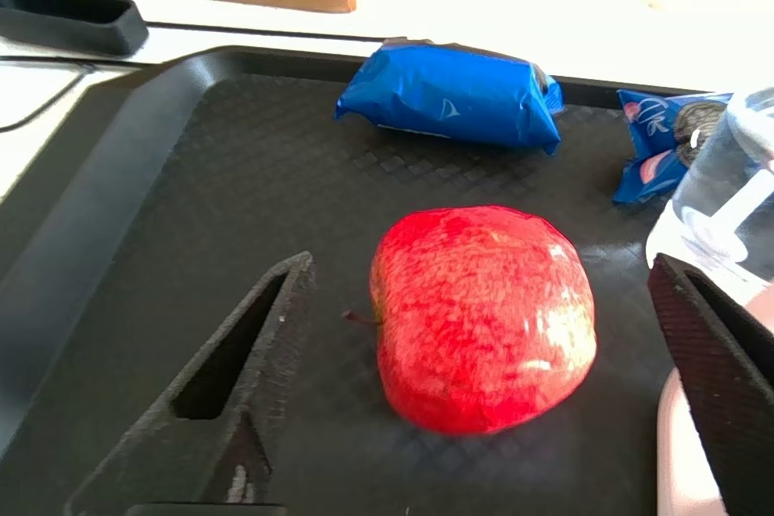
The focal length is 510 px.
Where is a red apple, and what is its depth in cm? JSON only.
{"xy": [483, 316], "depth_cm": 15.5}
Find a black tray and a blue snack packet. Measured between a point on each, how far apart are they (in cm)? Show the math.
Black tray: pixel (174, 195), depth ≈ 27.6 cm
Blue snack packet: pixel (449, 98), depth ≈ 26.7 cm
Offset in the image plane ≈ 15.8 cm
Depth offset = 27.6 − 26.7 = 0.9 cm
Distance = √(offset in the image plane² + depth offset²) = √(15.8² + 0.9²) = 15.8 cm
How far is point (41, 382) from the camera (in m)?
0.212
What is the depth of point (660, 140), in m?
0.254
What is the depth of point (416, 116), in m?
0.273
